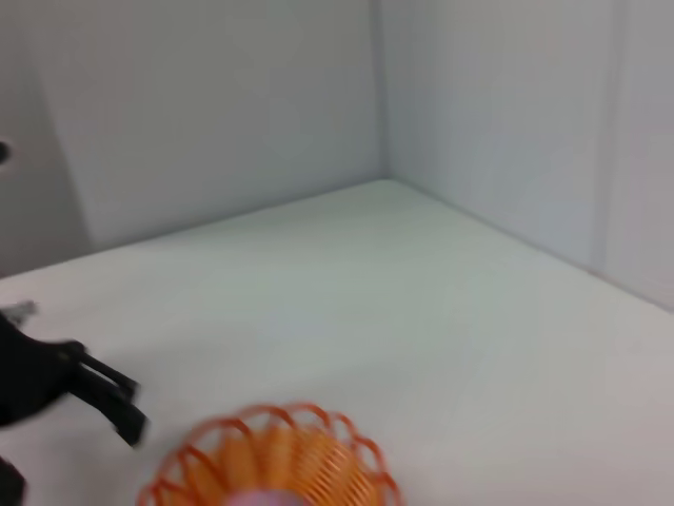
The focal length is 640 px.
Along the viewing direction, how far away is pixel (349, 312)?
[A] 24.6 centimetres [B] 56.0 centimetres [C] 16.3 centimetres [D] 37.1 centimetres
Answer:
B
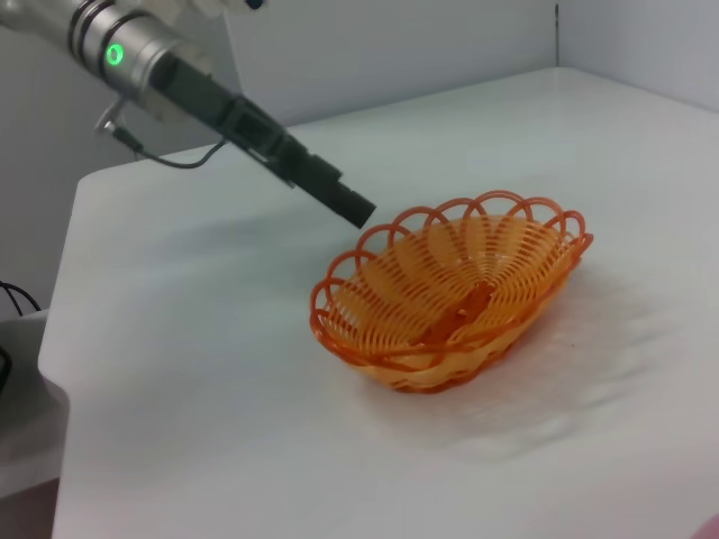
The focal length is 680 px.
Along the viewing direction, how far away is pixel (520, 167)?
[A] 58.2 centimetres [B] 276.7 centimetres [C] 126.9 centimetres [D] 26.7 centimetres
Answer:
A
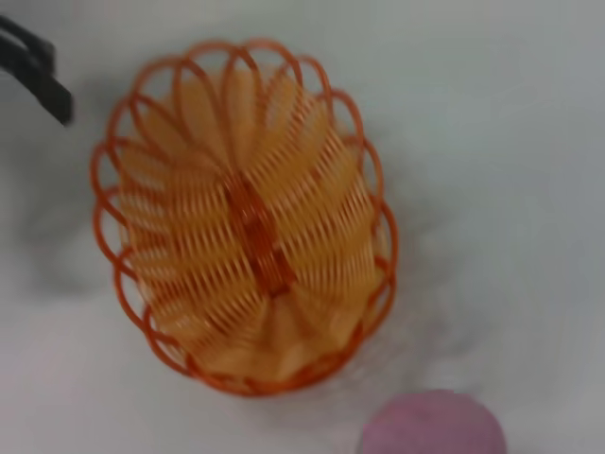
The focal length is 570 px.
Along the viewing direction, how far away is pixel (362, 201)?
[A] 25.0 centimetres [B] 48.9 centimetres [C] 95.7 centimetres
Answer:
A
